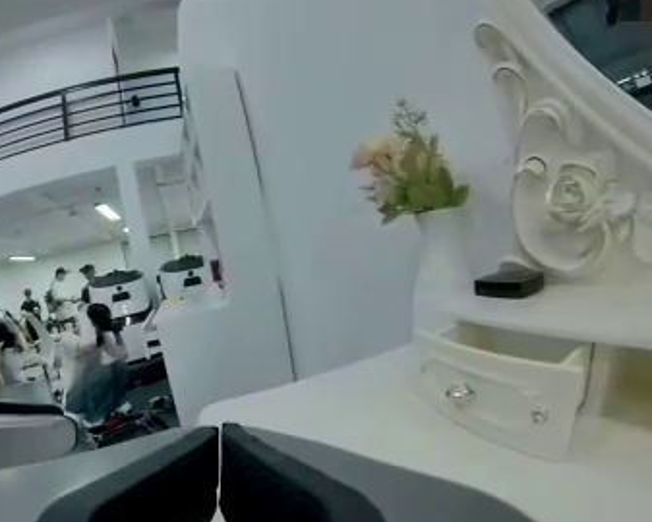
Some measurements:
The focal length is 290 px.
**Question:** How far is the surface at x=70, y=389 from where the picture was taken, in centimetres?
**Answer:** Estimated at 124.1 centimetres.

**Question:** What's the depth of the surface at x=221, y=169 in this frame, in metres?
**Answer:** The depth is 1.199 metres.

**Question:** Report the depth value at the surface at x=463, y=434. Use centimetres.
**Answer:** Around 24.3 centimetres.

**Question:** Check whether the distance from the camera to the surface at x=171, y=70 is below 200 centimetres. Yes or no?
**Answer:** No.

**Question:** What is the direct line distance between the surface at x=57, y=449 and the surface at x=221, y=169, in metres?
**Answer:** About 1.255 metres apart.

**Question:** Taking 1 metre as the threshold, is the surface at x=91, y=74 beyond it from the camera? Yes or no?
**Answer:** Yes.

